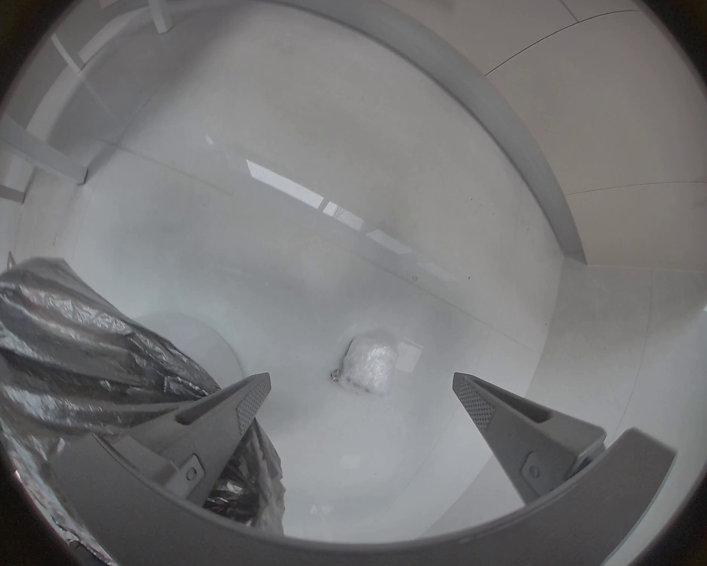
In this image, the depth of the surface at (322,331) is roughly 260 mm.
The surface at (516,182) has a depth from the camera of 394 mm.
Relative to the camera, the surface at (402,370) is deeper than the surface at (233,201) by 112 mm.
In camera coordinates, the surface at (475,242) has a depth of 342 mm.
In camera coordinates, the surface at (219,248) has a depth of 203 mm.
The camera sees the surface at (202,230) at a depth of 193 mm.
